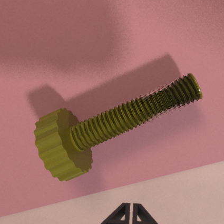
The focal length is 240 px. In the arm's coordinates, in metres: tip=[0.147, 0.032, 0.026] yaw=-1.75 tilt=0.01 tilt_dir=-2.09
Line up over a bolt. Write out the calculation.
Bolt: at (72, 139)
Spot straight below the gripper: (133, 128)
Error right in the picture ≈ -0.040 m
Error up in the picture ≈ 0.002 m
Picture right, in the arm's axes = (cos(yaw), sin(yaw)) = (cos(-1.75), sin(-1.75)) = (-0.178, -0.984)
Picture up, in the arm's axes = (-sin(yaw), cos(yaw)) = (0.984, -0.178)
Move = error right · picture right + error up · picture up = -0.040 · (-0.178, -0.984) + 0.002 · (0.984, -0.178) = (0.009, 0.039) m
Target = tip + move = (0.147, 0.032) + (0.009, 0.039) = (0.156, 0.071) m
Length of the move = √(0.009² + 0.039²) = 0.040 m
Lined up before the move (within 0.02 m)? 0.040 ≥ 0.02, so no
